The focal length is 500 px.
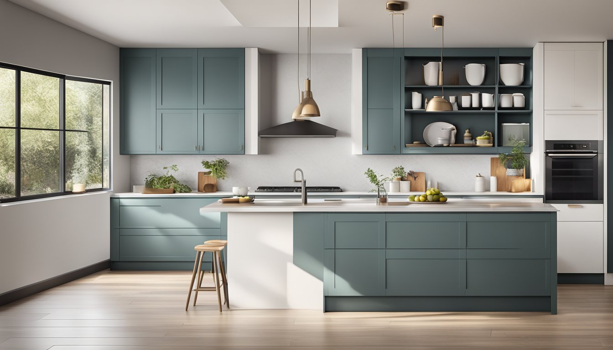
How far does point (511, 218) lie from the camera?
169 inches

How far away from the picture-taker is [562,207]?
573 centimetres

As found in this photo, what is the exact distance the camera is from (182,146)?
6.32 m

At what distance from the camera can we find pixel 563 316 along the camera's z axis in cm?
424

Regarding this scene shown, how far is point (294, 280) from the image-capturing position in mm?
4371

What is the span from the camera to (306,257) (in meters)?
4.35

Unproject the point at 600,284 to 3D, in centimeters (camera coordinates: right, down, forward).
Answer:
(328, 122, 563)

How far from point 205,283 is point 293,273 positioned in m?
1.45

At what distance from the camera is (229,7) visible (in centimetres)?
463

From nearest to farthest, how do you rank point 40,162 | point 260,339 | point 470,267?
1. point 260,339
2. point 470,267
3. point 40,162

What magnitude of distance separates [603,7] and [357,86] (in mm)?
2670

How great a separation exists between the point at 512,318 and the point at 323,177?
3.13 metres

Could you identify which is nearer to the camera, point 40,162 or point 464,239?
point 464,239

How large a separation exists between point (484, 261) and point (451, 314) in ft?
1.74

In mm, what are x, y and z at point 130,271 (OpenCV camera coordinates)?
(-2108, 1162, 6047)

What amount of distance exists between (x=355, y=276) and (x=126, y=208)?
317cm

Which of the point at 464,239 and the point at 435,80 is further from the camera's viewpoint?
the point at 435,80

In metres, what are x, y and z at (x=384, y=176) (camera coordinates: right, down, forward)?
(1.02, 0.01, 6.62)

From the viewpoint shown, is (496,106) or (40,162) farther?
(496,106)

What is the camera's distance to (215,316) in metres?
4.21

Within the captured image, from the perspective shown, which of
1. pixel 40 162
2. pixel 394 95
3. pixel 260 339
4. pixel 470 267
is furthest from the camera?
pixel 394 95

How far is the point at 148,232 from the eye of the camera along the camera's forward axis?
19.9 ft

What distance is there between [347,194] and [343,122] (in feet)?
3.65
